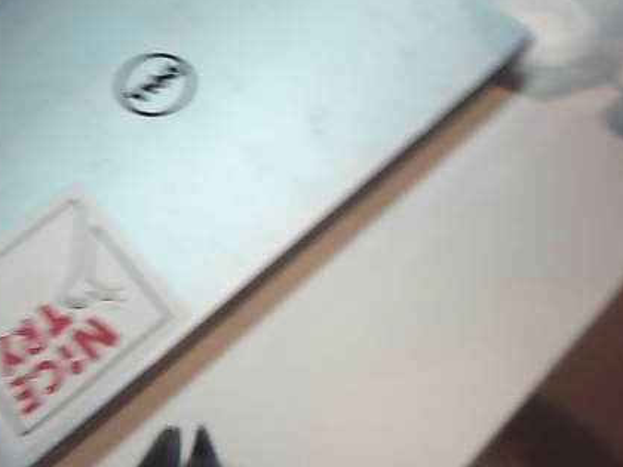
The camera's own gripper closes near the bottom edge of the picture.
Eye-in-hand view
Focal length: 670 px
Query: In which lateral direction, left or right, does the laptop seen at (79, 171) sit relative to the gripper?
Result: From what I can see, left.
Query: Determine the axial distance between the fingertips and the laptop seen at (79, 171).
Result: 0.228 meters more.
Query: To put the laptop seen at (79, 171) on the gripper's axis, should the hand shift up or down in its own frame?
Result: Go down.
